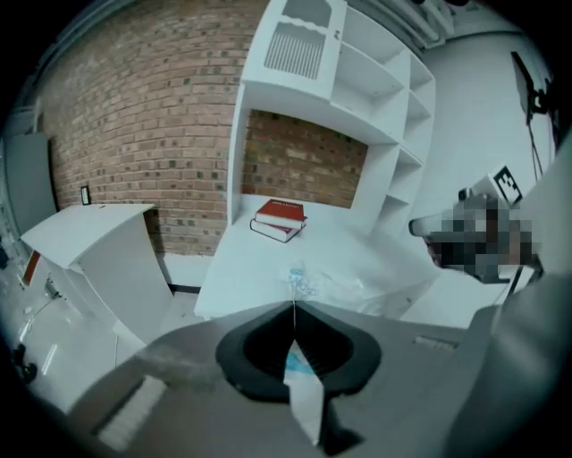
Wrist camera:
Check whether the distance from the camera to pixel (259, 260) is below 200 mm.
No.
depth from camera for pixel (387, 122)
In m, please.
0.493
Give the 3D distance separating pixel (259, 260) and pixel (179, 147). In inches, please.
29.4
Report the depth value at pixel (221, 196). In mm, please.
708
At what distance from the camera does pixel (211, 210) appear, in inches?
28.7
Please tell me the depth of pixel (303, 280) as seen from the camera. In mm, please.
322
